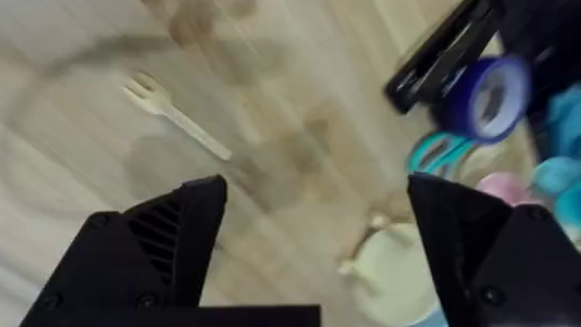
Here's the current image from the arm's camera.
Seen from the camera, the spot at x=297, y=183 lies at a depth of 43.2 cm.
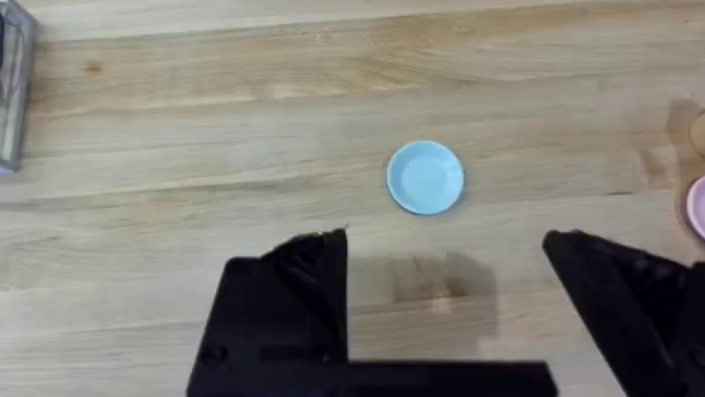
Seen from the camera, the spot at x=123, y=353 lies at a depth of 42.4 cm.
